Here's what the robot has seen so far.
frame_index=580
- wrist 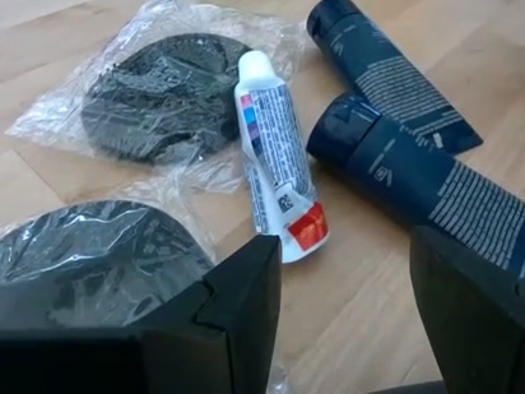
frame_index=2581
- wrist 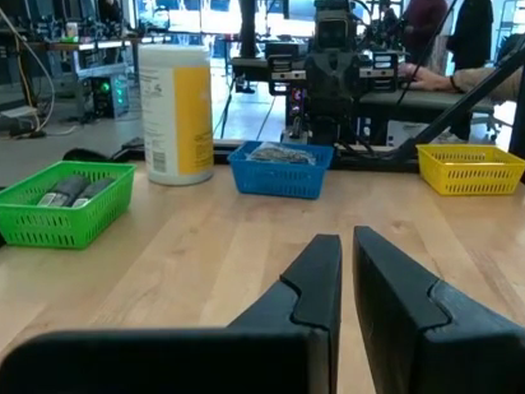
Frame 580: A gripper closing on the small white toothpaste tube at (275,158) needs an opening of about 2.2 centimeters.
